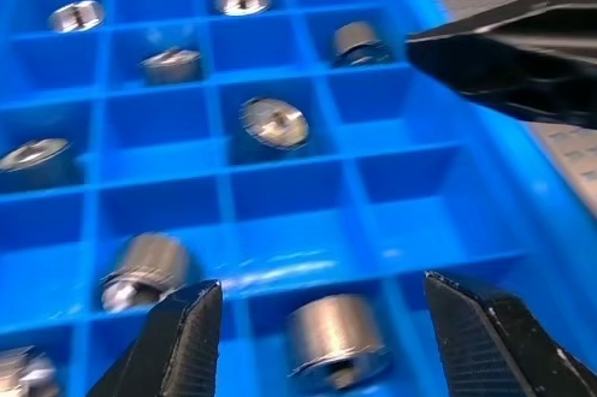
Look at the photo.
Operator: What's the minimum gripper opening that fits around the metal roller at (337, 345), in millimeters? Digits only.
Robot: 30
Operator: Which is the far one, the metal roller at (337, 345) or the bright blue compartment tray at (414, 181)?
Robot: bright blue compartment tray
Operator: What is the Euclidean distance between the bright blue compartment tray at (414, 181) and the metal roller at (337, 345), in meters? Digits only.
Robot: 0.089
